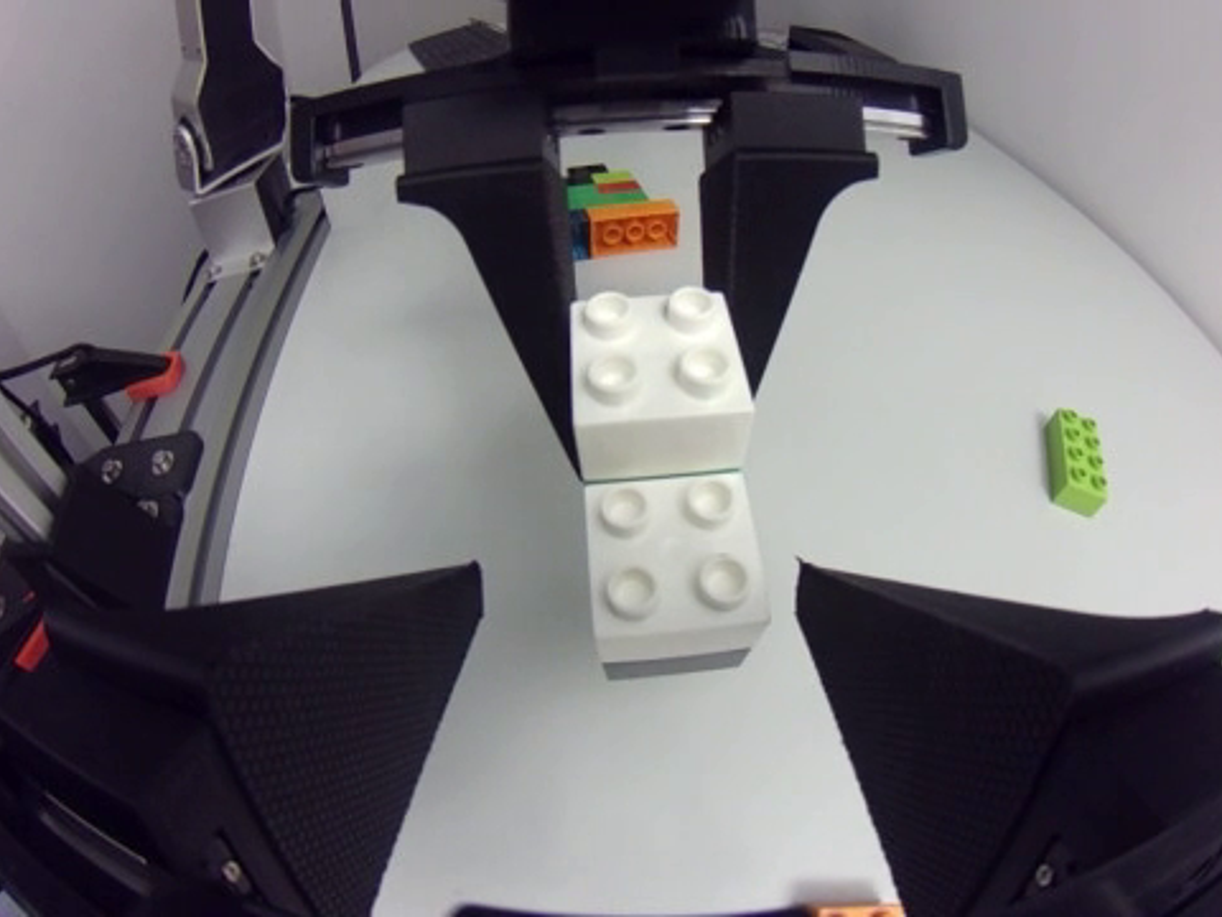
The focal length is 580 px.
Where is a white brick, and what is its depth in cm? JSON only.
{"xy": [660, 380], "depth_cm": 10.3}
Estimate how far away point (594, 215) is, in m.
0.374
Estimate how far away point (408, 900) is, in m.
0.142
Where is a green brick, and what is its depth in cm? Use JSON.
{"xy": [1067, 431], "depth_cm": 27.4}
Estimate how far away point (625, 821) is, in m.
0.171
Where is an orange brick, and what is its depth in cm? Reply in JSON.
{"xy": [632, 227], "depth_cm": 38.5}
